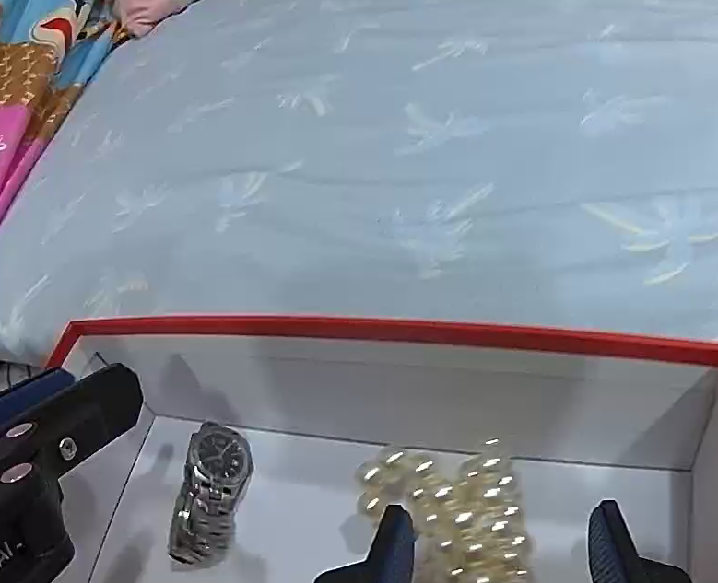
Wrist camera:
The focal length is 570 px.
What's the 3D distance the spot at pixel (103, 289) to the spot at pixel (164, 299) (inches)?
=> 1.9
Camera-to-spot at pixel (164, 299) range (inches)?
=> 9.5
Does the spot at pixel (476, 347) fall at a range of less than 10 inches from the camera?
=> Yes.
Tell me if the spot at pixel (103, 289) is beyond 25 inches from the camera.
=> No.
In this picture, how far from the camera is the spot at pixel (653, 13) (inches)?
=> 12.3
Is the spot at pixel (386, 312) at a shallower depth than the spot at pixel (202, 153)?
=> Yes.
